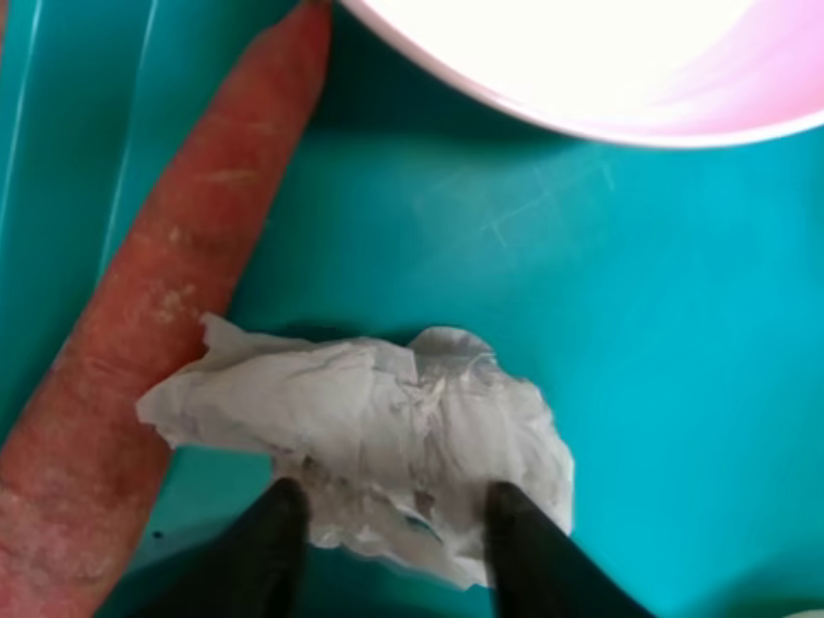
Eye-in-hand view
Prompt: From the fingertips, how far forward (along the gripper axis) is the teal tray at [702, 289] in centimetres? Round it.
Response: 4 cm

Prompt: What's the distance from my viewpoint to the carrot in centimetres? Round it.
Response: 9 cm

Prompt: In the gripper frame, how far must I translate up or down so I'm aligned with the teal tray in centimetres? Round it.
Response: 2 cm up

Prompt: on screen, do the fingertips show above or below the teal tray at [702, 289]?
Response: below

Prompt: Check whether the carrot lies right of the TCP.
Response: no

